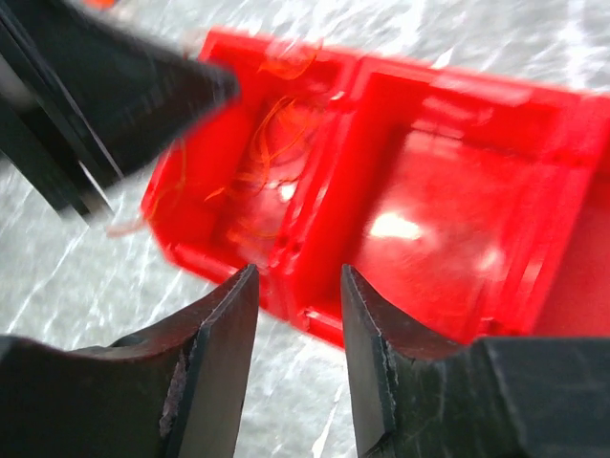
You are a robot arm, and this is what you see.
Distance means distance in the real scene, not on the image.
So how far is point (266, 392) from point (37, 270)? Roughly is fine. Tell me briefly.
Estimated: 0.30 m.
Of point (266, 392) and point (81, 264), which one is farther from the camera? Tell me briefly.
That's point (81, 264).
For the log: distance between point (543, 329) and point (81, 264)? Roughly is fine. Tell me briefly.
0.42 m
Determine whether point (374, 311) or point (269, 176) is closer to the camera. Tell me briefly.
The closer one is point (374, 311).
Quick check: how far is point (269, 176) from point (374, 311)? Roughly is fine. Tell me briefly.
About 0.24 m.
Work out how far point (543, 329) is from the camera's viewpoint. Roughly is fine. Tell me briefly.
Looks like 0.23 m.
